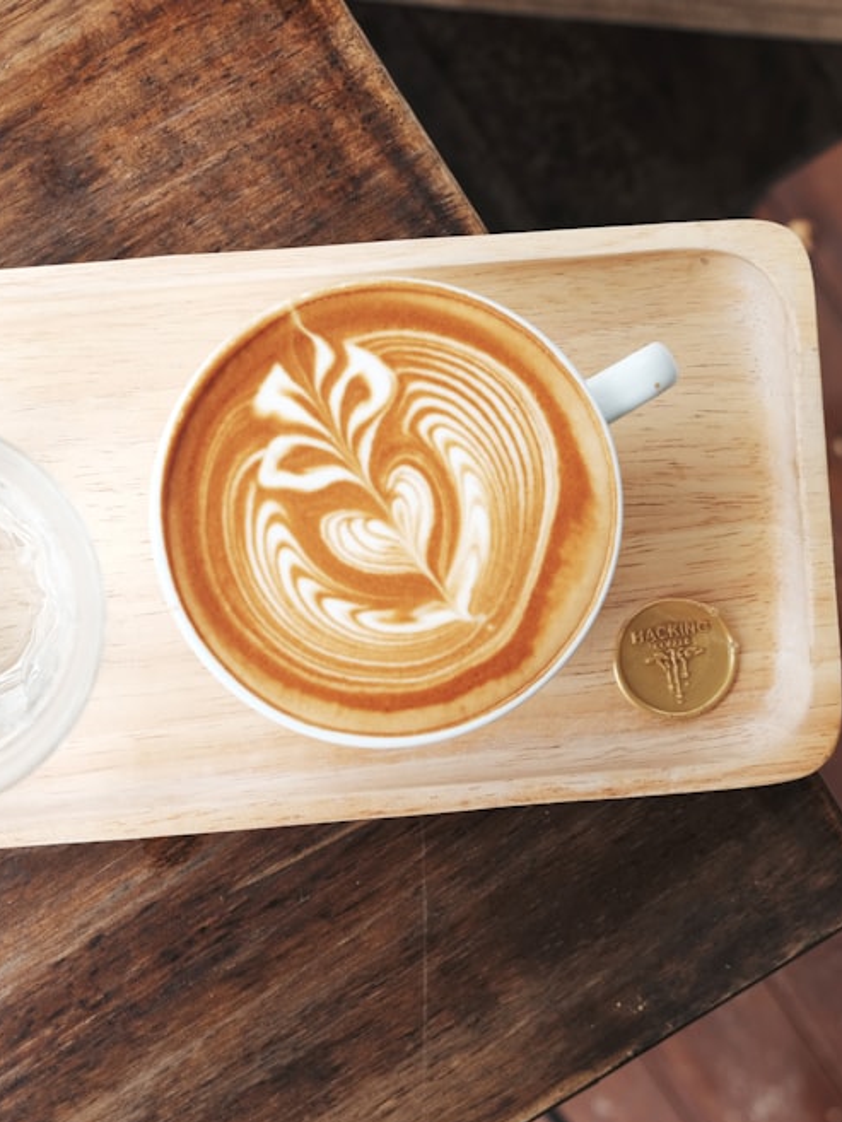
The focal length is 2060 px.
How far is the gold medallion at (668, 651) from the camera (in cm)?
49.5
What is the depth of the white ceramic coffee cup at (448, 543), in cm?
46.4
